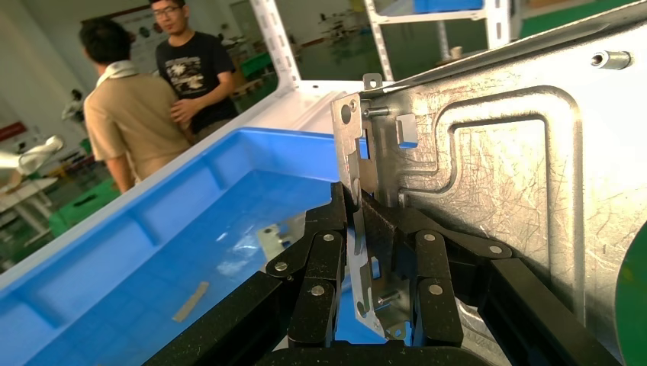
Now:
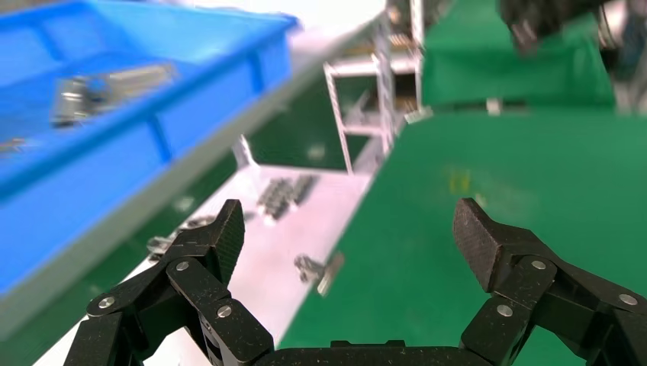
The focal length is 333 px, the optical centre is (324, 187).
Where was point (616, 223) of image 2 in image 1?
out of view
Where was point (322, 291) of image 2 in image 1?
out of view
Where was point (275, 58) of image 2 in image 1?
hidden
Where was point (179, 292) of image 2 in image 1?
on the gripper
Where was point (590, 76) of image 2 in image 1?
out of view
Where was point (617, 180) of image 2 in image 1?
out of view
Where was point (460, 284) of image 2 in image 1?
out of view
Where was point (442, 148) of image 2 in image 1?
hidden
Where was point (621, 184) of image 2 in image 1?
out of view
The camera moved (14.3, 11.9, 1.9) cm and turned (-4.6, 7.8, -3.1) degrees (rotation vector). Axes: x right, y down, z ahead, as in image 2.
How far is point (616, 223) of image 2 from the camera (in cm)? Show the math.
Match in image 1: out of view, so can't triangulate
Estimated depth ≈ 47.1 cm
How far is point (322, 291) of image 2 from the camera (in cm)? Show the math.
Match in image 1: out of view, so can't triangulate
Estimated depth ≈ 46.4 cm
